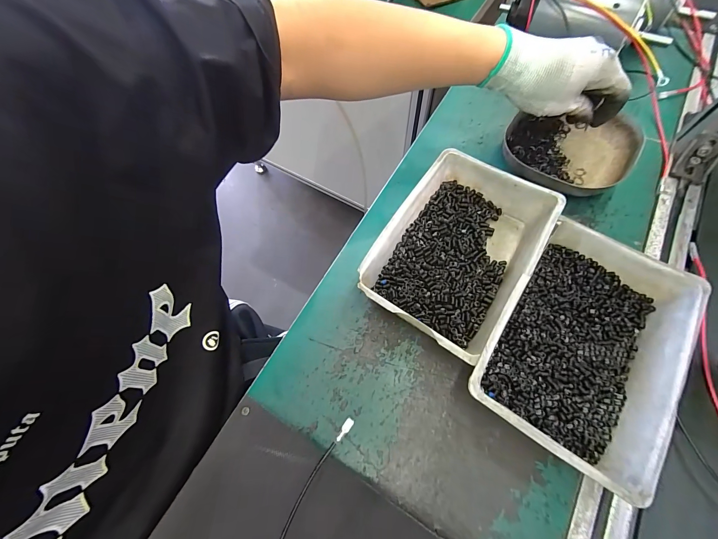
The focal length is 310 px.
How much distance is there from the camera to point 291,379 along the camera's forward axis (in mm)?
312

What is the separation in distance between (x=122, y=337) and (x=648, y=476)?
390mm

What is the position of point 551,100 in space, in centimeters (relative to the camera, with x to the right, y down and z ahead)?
(19.8, -17.4, 31.4)

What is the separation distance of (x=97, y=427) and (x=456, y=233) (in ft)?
1.170

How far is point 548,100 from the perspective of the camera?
1.033 feet

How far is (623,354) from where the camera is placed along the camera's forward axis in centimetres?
29.4

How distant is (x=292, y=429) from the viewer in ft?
0.962

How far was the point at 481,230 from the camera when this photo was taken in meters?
0.354

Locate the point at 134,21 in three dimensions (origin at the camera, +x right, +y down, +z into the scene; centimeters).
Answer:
(-13.9, -15.4, 19.0)

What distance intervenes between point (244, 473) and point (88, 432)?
0.430 ft

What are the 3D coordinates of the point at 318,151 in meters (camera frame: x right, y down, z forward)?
(-0.132, -0.389, 1.005)

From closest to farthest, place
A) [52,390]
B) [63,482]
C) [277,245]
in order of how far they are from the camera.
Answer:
[52,390] → [63,482] → [277,245]

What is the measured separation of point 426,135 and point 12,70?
1.317 ft

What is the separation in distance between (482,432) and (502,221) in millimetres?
231

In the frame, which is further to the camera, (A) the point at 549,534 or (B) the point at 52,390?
(A) the point at 549,534

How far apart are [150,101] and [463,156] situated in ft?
0.967

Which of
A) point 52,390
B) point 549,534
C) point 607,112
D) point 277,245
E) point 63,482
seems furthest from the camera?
point 277,245

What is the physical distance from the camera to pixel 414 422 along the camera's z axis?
0.952 feet

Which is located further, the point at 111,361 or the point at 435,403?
the point at 435,403

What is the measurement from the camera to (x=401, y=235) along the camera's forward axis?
0.339 m

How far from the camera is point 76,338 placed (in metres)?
0.186

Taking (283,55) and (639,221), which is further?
(639,221)

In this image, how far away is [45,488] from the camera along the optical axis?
0.189m
